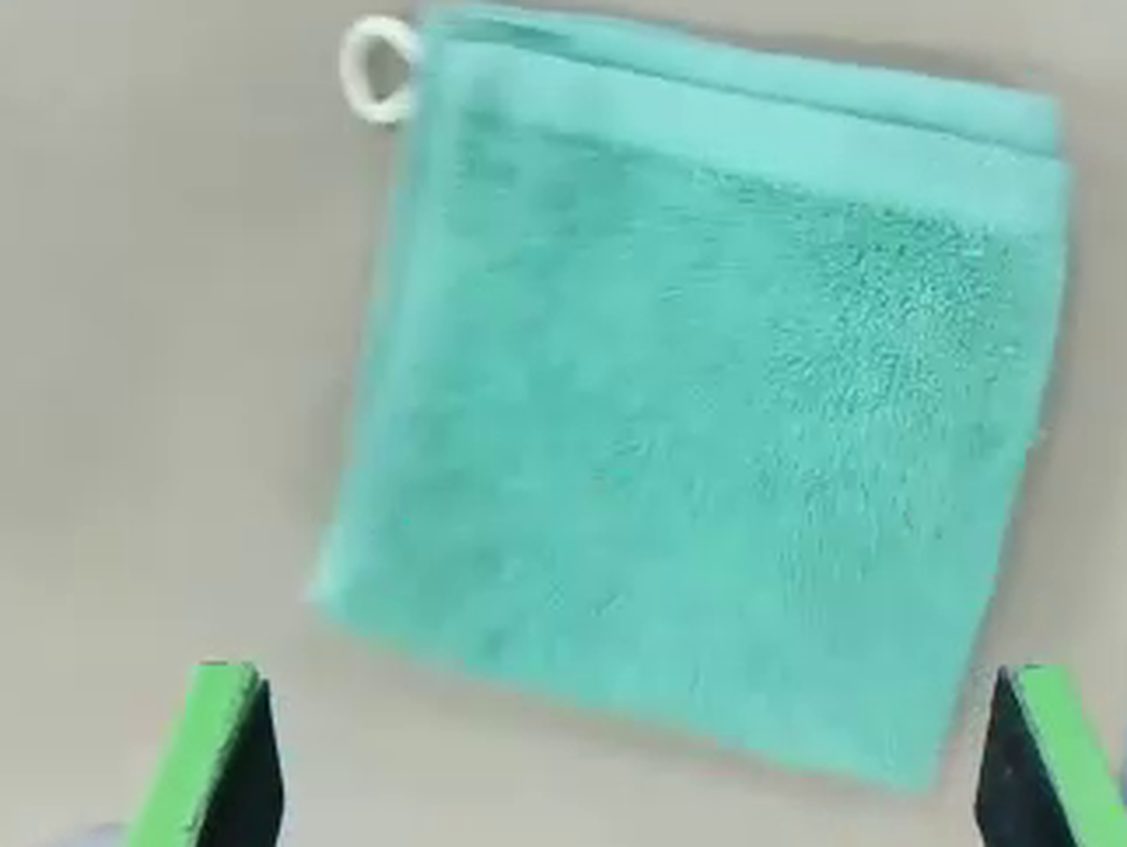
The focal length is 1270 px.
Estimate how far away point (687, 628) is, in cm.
31.6
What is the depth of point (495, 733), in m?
0.355
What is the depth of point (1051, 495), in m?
0.328
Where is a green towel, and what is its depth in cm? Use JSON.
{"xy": [715, 316], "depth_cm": 31.3}
